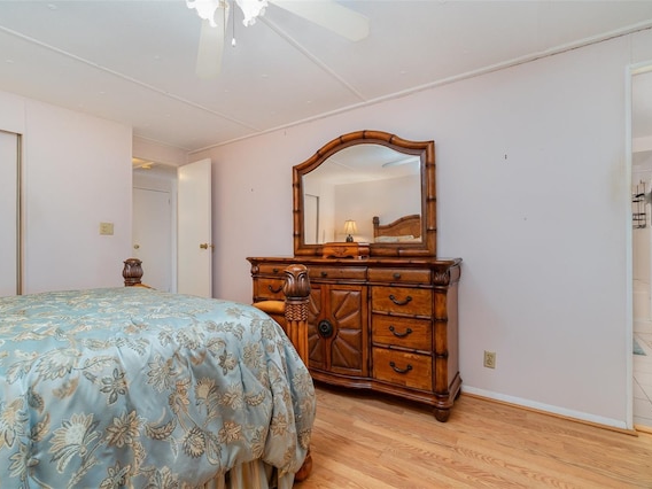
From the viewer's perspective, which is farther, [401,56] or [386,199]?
[386,199]

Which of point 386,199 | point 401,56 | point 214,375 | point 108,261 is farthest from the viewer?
point 108,261

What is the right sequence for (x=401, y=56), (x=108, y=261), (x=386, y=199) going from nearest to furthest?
(x=401, y=56), (x=386, y=199), (x=108, y=261)

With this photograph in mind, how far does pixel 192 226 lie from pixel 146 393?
3195 mm

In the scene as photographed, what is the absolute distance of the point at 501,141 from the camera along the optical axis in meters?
2.19

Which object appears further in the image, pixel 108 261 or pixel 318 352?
pixel 108 261

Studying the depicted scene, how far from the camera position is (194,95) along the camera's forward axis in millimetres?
2584

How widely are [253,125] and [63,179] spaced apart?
1.73 m

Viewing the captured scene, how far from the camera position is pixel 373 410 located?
2102 mm

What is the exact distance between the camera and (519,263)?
213cm

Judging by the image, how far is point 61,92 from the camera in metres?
2.52

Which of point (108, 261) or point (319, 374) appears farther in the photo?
point (108, 261)

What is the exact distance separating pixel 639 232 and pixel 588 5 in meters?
3.70

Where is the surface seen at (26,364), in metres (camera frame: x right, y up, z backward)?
(-0.70, -0.28, -0.75)

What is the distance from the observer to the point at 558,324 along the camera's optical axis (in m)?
2.01

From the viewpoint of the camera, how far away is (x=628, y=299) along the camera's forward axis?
183 centimetres

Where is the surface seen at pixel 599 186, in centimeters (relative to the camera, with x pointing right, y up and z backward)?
(163, 35, -191)

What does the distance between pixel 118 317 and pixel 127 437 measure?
459 mm

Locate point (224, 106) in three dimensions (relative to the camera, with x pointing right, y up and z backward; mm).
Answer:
(-880, 1200, -2776)

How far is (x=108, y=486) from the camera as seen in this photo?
772 millimetres

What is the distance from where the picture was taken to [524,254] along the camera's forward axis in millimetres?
2119

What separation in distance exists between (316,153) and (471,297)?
1776 mm

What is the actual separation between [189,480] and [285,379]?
413mm
